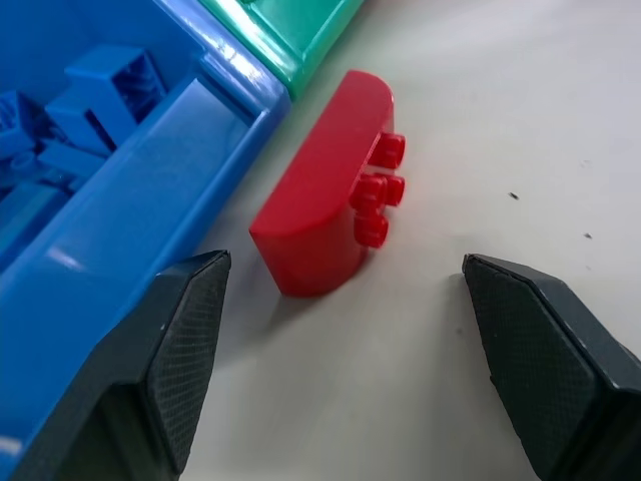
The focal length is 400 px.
distance camera the red block near <326, 193>
Looking through the camera, the red block near <326, 193> is about 9 cm away.

How far away does pixel <188, 57> sit from the point where this was shot?
The estimated depth of pixel <188, 57> from the camera is 11 cm.

Work out how far pixel <249, 62> is from the camera's viewpoint.
By my estimate, pixel <249, 62> is 11 cm from the camera.

Tell me which of pixel <24, 126> and pixel <244, 284> sits nearer to the lens.
Pixel <24, 126> and pixel <244, 284> differ in depth, and the closer of them is pixel <244, 284>.

How far away does pixel <448, 369> sit from the point where this was shot?
The camera is separated from pixel <448, 369> by 9 cm.

